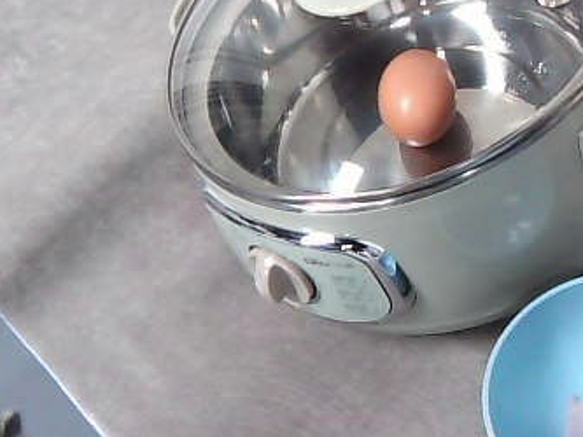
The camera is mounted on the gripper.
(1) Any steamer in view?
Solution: Yes.
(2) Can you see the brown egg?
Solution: Yes.
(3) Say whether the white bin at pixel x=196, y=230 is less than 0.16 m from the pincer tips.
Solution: Not visible.
